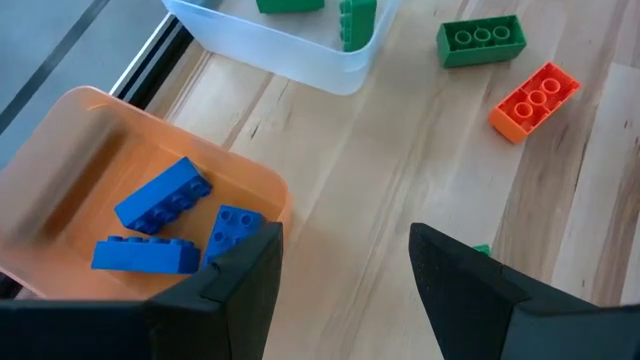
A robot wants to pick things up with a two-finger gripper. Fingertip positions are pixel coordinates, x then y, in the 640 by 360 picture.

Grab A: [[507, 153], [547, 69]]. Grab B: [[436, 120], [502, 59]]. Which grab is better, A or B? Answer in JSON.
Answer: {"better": "A", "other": "misses"}

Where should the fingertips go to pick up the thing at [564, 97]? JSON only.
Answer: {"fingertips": [[501, 87], [554, 130]]}

